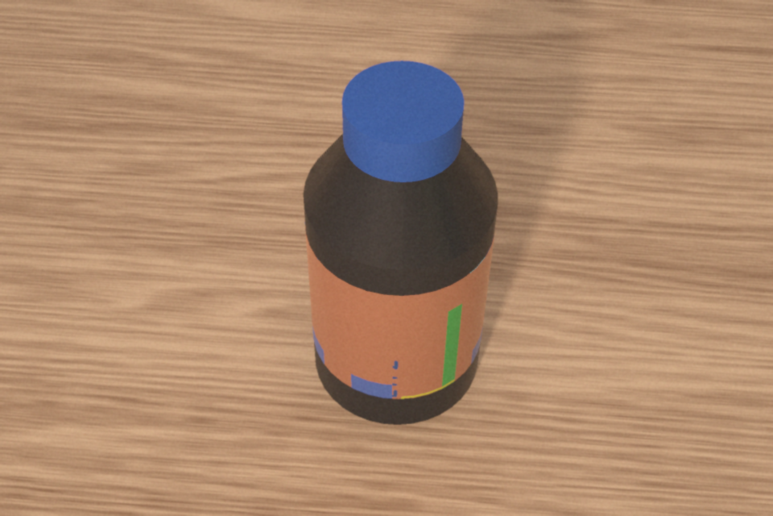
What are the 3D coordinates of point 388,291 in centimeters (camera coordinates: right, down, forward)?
(0.1, 0.9, 28.9)

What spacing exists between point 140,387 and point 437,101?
0.141 m

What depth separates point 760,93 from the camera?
436 millimetres

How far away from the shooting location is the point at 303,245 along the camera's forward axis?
1.263ft

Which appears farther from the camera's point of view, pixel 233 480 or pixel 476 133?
pixel 476 133

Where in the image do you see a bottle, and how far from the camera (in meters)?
[399,247], 0.279 meters

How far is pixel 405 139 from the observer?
26.4cm

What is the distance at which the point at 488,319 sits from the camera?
36.5 centimetres

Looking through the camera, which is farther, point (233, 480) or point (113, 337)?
point (113, 337)

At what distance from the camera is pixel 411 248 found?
28.0 centimetres

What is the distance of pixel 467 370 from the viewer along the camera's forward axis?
1.104ft

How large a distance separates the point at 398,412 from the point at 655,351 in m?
0.088

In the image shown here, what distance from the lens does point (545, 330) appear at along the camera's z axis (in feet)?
1.190

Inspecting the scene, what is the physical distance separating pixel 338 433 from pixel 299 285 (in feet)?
0.194

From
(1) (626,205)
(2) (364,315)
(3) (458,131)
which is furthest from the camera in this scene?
(1) (626,205)

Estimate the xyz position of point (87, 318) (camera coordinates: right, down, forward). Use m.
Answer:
(-0.098, 0.020, 0.365)

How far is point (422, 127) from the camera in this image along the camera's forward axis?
0.873 feet

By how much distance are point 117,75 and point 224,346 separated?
5.55 inches
